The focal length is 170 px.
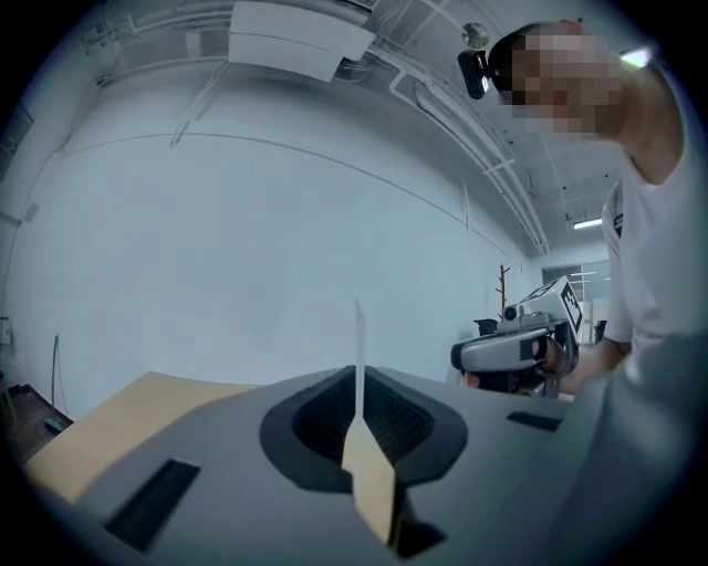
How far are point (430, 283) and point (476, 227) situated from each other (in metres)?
1.18

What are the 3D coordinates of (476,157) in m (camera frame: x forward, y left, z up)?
(1.226, -1.223, 1.285)

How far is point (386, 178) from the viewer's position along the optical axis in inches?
44.14

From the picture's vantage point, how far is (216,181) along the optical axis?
2.093 feet

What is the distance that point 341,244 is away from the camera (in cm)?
93.3

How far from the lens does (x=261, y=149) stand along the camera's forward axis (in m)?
0.74

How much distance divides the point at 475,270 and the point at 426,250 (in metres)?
0.84

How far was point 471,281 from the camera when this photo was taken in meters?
1.56

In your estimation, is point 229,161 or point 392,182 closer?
point 229,161

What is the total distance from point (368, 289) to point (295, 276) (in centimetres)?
42.8

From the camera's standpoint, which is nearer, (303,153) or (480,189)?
(303,153)

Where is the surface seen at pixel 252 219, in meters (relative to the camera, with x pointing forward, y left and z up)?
(0.729, 0.513, 0.324)

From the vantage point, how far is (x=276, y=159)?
0.78 meters

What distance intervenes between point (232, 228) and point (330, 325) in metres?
0.70

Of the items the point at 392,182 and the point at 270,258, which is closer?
the point at 270,258

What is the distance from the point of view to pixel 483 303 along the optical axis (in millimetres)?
1686

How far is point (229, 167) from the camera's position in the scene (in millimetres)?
665
